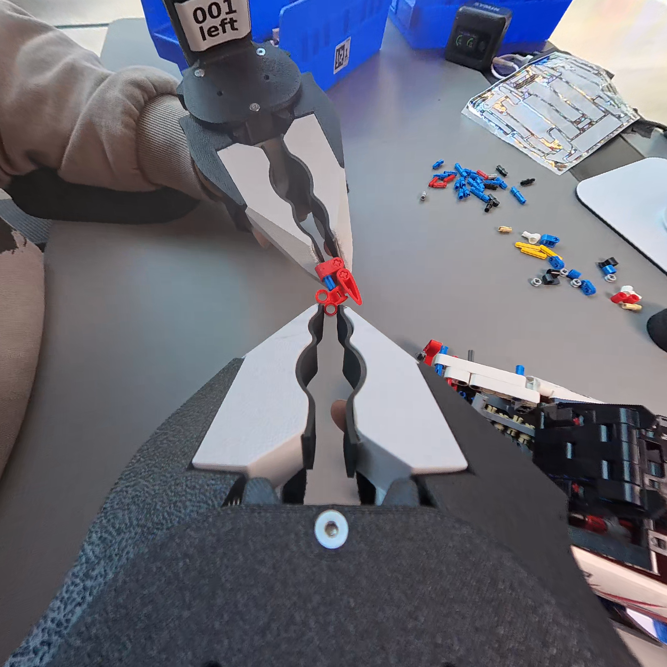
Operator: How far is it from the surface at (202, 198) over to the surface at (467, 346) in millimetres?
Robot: 281 mm
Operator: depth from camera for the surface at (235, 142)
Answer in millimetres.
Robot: 172 mm
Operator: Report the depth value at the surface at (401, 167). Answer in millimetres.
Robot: 335 mm
